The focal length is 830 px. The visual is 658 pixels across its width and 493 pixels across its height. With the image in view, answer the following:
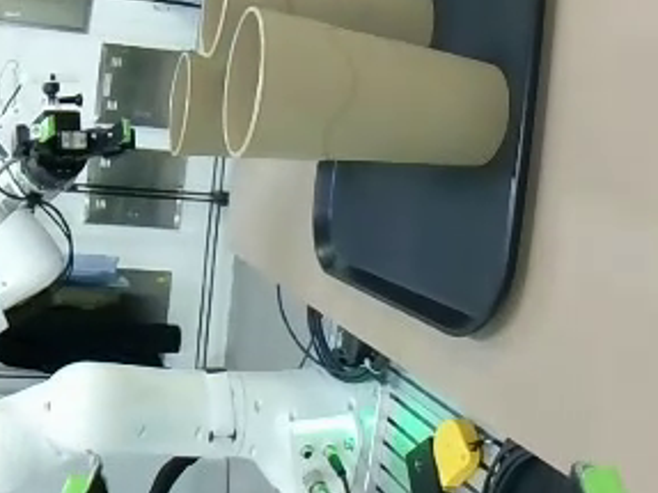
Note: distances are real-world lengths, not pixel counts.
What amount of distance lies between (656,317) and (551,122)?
0.451 feet

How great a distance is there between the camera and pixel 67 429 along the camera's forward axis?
0.862 meters

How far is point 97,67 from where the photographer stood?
4.147 m

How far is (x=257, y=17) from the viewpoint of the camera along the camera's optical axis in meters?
0.457

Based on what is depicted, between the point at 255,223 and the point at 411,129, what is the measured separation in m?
0.574

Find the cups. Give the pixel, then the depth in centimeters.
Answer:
(365, 99), 45.1 centimeters

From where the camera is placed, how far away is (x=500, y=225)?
48.7cm

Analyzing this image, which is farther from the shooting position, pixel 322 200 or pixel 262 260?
pixel 262 260

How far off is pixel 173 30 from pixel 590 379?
13.527ft

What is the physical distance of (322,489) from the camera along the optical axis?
3.223ft

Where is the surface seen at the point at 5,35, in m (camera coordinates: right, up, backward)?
(-1.670, 1.093, -3.997)

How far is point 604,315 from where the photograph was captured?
39.9 cm

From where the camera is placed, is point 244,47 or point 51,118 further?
point 51,118

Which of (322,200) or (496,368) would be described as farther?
(322,200)

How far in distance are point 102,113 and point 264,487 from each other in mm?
2069

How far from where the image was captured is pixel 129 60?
13.743 feet

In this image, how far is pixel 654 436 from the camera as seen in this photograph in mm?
358

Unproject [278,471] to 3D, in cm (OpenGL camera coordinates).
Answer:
(-6.3, -27.8, -100.6)
